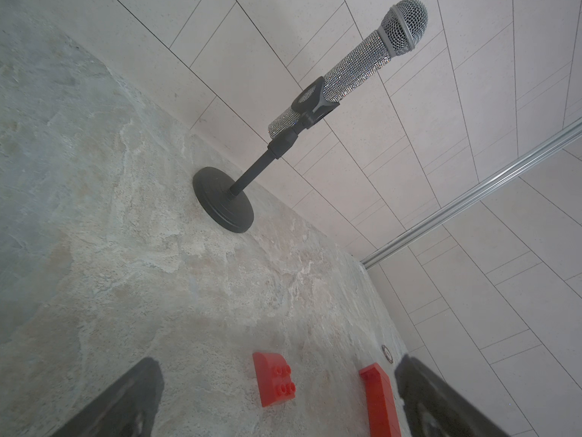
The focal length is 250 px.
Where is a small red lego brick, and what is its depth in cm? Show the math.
Pixel: (277, 388)
Opposite edges: (257, 380), (290, 373)
Apparent size = sqrt((290 - 257)^2 + (380 - 373)^2) = 34 px
True size ≈ 3.3 cm
Depth = focal length * true size / apparent size = 250 * 3.3 / 34 = 24.3 cm
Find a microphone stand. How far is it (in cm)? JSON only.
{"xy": [222, 197], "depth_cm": 35.8}
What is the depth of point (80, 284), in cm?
17.3
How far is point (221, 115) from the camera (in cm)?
45.8
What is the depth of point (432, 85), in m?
0.524
